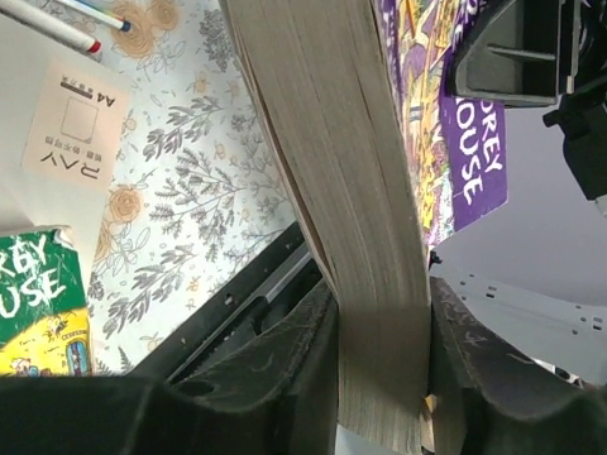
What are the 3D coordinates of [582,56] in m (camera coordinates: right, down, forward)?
(0.180, -0.111, 0.326)

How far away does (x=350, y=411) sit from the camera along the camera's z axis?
12.7 cm

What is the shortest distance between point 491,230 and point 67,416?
33.87 inches

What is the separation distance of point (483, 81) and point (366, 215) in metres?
0.16

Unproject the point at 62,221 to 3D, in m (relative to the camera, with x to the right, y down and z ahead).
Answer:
(-0.158, -0.004, 0.392)

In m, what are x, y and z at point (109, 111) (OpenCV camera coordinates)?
(-0.139, -0.085, 0.421)

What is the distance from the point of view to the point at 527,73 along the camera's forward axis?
0.25 m

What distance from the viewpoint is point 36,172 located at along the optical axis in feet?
1.25

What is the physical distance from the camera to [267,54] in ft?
0.32

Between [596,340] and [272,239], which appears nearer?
[596,340]

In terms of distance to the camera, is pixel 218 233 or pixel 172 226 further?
pixel 218 233

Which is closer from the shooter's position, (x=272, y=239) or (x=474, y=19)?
(x=474, y=19)

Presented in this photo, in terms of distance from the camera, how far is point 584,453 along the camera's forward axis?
0.03 metres

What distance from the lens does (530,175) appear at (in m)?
0.75

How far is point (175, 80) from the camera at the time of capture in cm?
49.8

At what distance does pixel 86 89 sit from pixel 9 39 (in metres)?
0.05

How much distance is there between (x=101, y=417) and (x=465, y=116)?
22.8 cm

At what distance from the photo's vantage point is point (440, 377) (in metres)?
0.10

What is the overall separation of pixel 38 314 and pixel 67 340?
0.080 ft

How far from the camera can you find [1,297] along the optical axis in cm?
33.0

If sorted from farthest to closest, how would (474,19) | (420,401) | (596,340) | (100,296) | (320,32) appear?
1. (596,340)
2. (100,296)
3. (474,19)
4. (420,401)
5. (320,32)

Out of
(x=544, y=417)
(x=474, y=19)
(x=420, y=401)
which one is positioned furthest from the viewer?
(x=474, y=19)

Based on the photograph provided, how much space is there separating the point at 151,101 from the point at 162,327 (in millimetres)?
189
